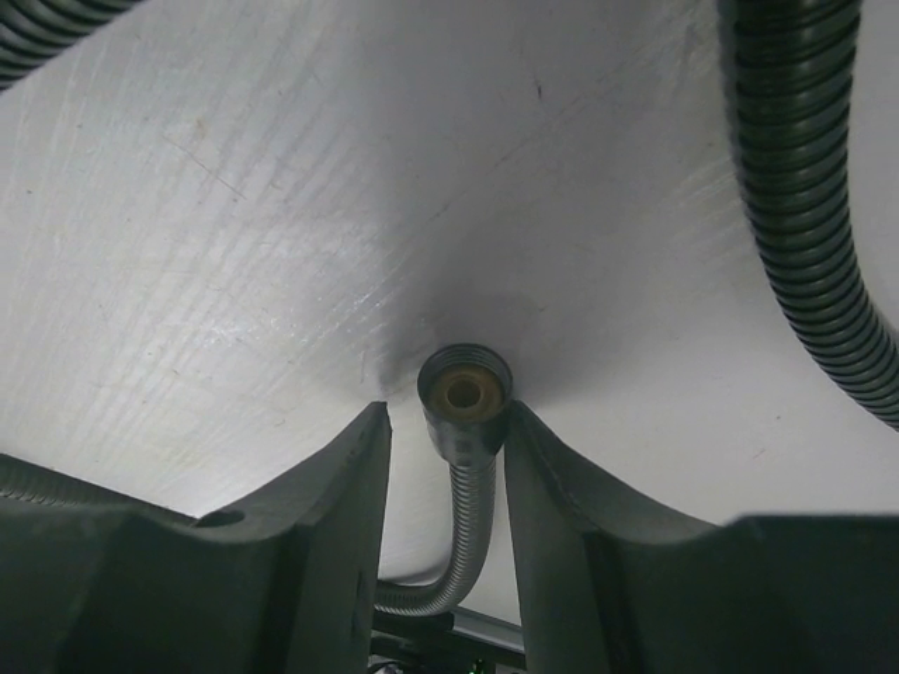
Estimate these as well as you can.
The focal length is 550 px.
Is the dark flexible hose at (794, 42) at a distance of less than 6 cm from the tips of the gripper fingers?
Answer:
no
